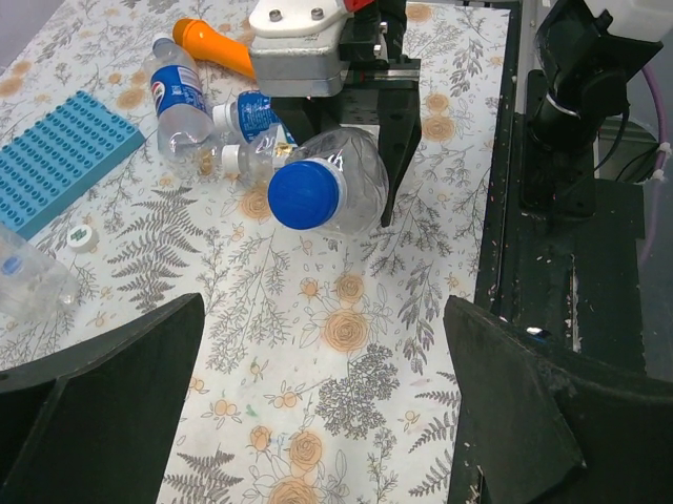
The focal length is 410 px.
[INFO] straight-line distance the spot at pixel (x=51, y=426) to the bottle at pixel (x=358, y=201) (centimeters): 16.4
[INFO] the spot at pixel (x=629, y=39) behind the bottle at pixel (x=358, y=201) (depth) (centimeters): 10.3
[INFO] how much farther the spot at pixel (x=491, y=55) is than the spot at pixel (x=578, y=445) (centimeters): 45.0
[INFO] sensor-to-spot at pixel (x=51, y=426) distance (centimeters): 6.9
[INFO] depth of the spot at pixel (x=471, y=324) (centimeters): 12.3
